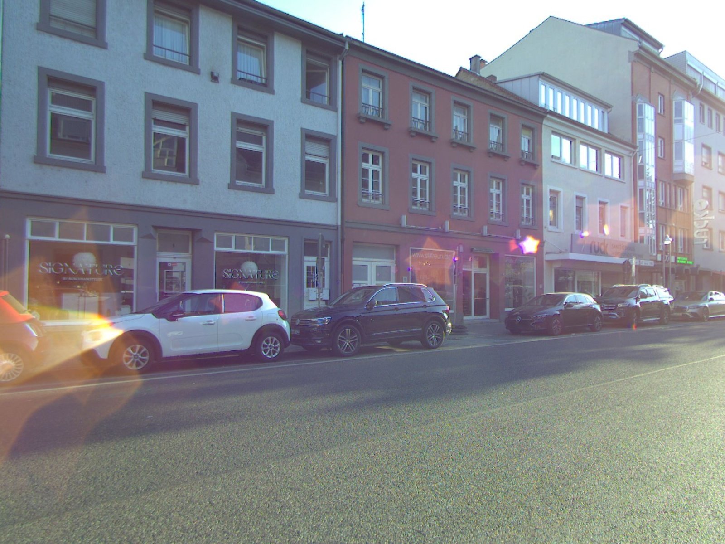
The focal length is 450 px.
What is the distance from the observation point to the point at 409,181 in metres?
17.5

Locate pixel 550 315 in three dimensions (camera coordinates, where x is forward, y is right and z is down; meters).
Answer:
(15.34, 6.45, 1.44)

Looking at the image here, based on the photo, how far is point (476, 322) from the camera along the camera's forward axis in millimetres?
18410

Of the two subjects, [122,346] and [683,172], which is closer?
[122,346]

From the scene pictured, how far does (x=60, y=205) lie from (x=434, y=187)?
42.0 feet

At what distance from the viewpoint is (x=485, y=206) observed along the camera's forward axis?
19972mm

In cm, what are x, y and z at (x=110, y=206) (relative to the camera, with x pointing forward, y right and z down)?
(1143, -650, -162)

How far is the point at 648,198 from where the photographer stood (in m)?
28.6

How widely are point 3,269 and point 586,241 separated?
23.2 meters

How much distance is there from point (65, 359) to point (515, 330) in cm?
1368

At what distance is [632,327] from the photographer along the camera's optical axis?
55.0 feet

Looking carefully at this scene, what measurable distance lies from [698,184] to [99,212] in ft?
124

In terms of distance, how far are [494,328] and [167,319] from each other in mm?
12022

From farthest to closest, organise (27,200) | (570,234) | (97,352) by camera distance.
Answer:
(570,234) → (27,200) → (97,352)

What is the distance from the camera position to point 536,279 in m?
22.1

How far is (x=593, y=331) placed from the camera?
1511cm

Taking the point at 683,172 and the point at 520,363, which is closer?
the point at 520,363

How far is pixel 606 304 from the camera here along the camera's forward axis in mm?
18872

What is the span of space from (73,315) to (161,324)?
4.65 m

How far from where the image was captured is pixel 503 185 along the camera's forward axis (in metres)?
20.9

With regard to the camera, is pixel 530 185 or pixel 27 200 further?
pixel 530 185

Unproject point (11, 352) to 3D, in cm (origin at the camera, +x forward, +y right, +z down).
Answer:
(692, -550, 120)

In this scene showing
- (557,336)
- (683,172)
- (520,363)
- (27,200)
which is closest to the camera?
(520,363)
